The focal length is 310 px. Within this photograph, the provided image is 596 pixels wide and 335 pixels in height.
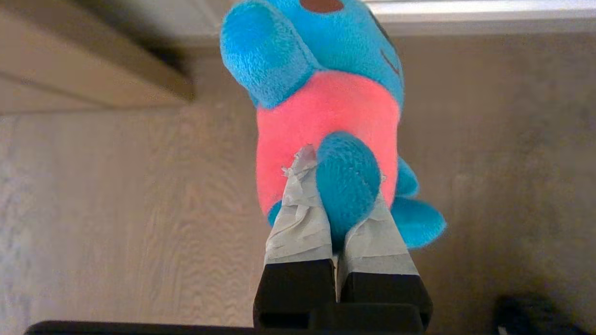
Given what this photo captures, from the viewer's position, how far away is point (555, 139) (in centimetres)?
57.1

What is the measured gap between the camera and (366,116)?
12.8 cm

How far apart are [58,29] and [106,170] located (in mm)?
388

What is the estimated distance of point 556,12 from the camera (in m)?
0.52

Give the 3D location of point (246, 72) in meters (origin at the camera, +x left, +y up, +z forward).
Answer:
(0.020, 0.038, 0.125)

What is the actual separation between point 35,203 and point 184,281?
341mm

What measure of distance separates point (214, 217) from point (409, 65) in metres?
0.47

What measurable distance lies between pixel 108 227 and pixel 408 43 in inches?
26.73

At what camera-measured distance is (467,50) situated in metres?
0.58

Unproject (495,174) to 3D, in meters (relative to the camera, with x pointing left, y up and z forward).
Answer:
(-0.367, -0.014, 0.577)

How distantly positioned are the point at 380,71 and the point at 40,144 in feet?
2.40

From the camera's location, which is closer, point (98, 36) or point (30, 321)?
point (98, 36)

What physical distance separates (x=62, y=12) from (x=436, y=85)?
56.0 centimetres

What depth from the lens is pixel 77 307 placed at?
622mm

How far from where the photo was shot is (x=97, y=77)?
406 mm

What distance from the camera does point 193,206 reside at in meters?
0.60

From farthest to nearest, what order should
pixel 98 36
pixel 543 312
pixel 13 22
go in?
pixel 543 312, pixel 98 36, pixel 13 22

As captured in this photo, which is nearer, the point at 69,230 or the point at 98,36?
the point at 98,36

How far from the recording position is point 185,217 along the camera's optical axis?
60.4 cm

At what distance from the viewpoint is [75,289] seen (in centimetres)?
62.1

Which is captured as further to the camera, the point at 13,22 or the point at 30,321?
the point at 30,321

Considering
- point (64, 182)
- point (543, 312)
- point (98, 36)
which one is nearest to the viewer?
point (98, 36)

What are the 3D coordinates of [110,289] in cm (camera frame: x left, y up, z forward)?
(37.3, -24.2, 61.7)
